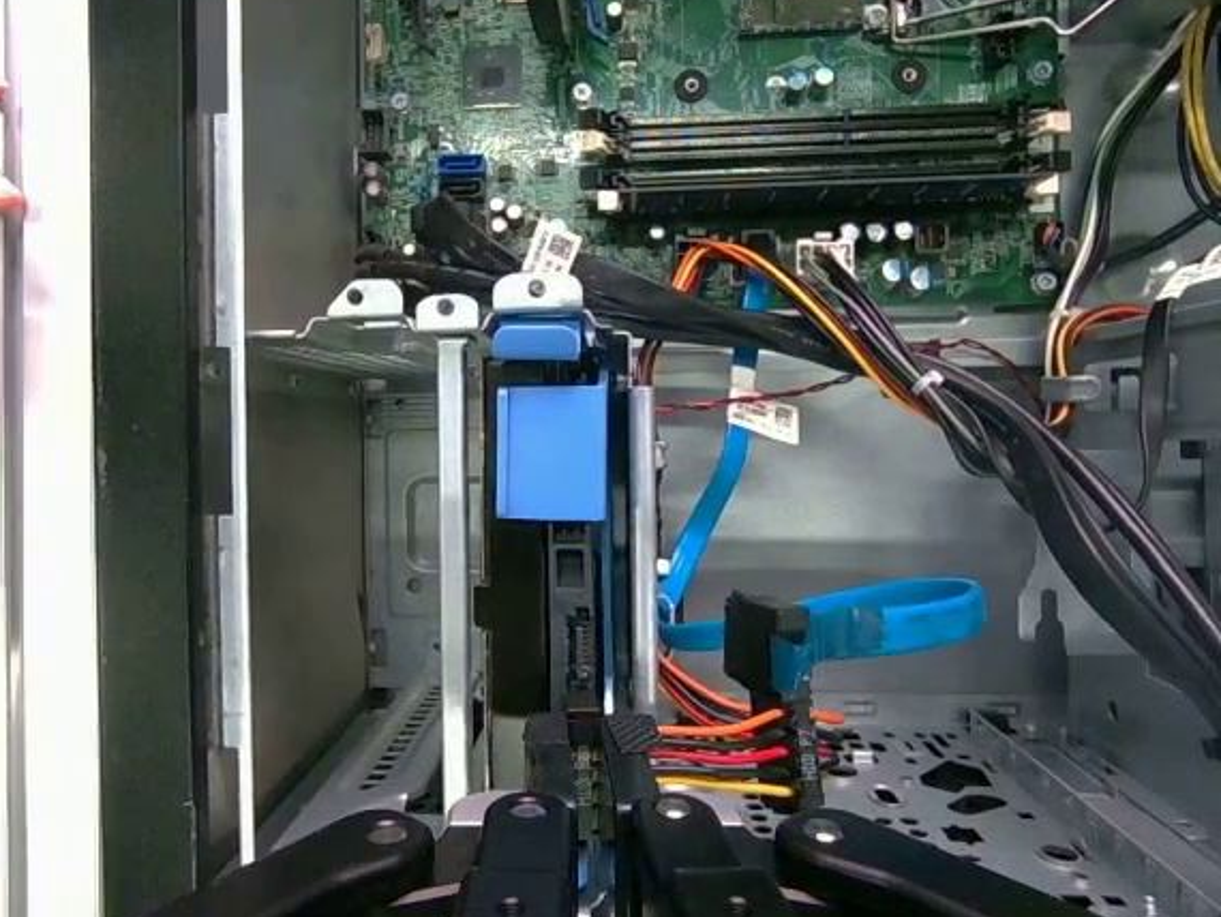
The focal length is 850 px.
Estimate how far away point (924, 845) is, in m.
0.103
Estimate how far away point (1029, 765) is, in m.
0.255
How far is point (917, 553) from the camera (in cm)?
31.2
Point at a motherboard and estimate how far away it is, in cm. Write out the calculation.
Position in the image: (647, 73)
Edge pixels: (363, 106), (1059, 106)
Span in pixels = 1059 - 363 = 696 px
True span ≈ 23.9 cm
Depth = focal length * true span / span in pixels = 850 * 23.9 / 696 = 29.2 cm
